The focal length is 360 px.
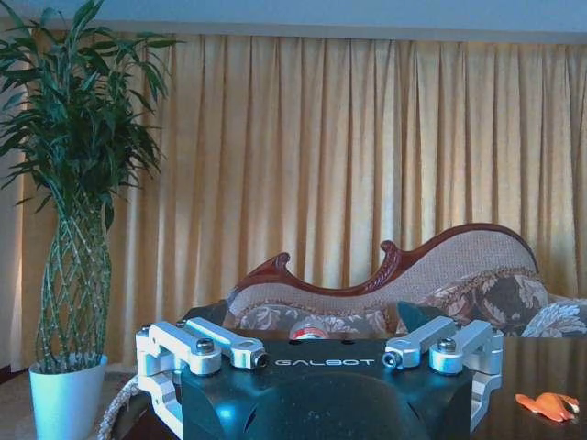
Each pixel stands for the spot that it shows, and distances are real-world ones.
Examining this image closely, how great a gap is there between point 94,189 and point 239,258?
100.6 centimetres

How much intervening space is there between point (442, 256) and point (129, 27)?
241.5cm

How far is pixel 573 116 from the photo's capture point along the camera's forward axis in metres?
2.50

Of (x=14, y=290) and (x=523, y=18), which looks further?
(x=14, y=290)

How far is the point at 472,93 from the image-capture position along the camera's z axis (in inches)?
99.16

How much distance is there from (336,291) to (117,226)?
1553mm

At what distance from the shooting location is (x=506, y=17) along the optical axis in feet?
6.88

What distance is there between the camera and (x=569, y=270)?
242.1 cm

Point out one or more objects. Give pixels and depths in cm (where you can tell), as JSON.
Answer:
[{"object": "bottle", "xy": [309, 333]}, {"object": "orange scrap", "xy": [548, 405], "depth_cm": 43.7}]

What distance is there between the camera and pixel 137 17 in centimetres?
220.6

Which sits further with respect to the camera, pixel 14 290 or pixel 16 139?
pixel 14 290

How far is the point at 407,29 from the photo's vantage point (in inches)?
92.09

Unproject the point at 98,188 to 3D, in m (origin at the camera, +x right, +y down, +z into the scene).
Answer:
(-0.974, -0.179, 1.780)

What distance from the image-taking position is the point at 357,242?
245.2 centimetres

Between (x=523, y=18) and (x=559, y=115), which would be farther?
(x=559, y=115)

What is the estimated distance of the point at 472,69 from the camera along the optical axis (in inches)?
99.29

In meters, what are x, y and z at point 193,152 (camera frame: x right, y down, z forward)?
(-0.691, -0.491, 2.465)

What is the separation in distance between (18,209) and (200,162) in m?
1.24
